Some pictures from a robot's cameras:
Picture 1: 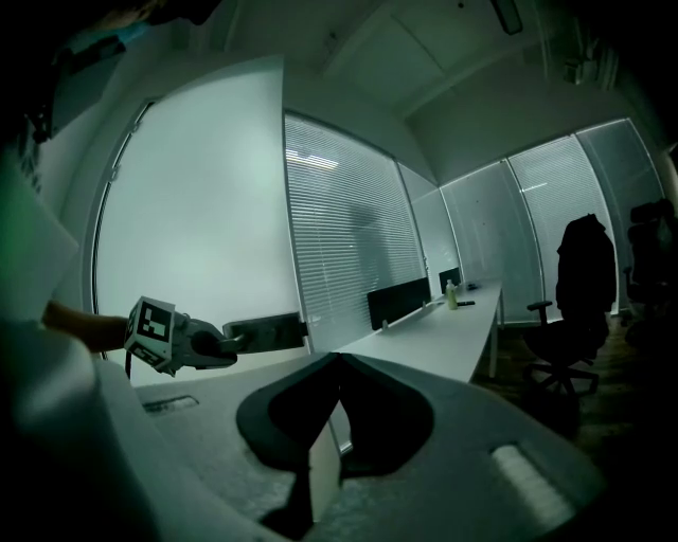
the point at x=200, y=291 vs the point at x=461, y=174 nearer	the point at x=200, y=291
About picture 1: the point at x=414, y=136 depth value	209 cm
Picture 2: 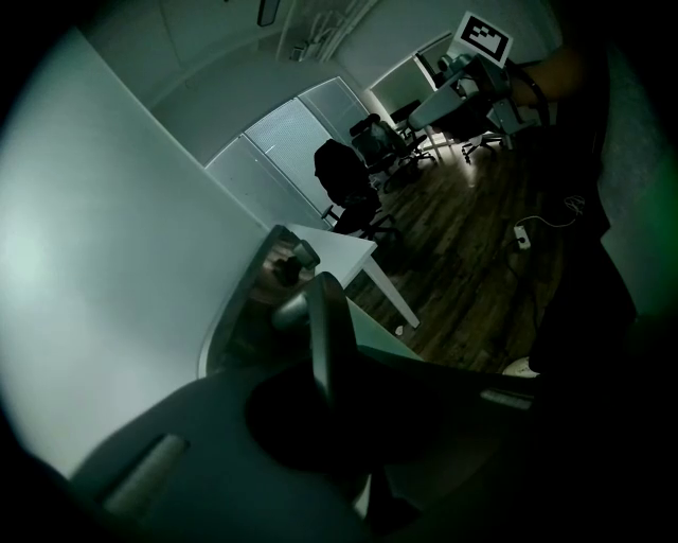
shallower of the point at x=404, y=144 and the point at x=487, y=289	the point at x=487, y=289
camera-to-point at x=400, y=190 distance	221 cm
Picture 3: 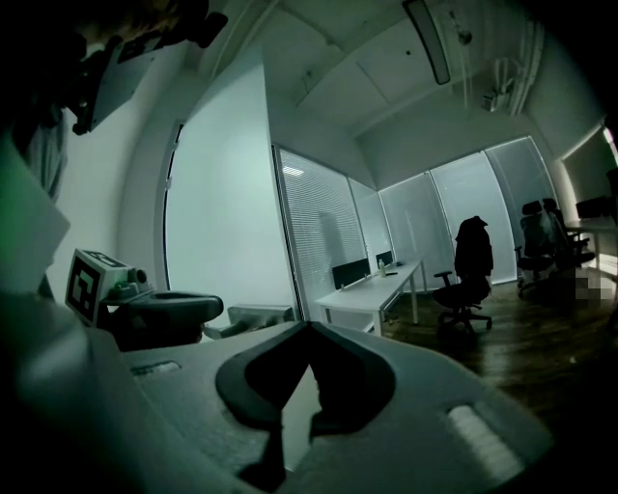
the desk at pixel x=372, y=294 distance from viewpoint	108 cm
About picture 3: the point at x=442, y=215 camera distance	203 cm
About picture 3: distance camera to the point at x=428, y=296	215 cm
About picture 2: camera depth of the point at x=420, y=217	157 cm
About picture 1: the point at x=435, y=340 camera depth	63 cm
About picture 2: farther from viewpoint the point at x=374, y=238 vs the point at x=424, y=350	the point at x=374, y=238
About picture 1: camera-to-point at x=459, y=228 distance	200 cm
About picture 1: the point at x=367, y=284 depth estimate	98 cm
